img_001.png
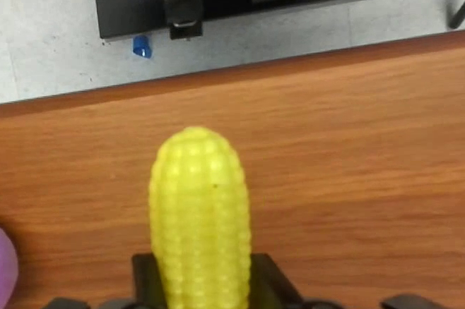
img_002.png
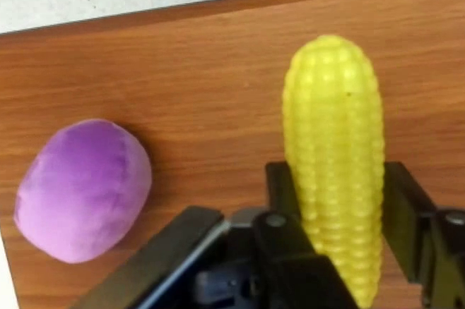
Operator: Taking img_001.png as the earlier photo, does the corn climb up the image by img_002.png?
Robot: yes
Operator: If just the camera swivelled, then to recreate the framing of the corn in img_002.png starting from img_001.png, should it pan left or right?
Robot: left
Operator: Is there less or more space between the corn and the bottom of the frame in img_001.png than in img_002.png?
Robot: less
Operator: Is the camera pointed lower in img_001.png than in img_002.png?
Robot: no
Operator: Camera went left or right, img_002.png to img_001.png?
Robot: right
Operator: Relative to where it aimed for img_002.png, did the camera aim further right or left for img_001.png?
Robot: right
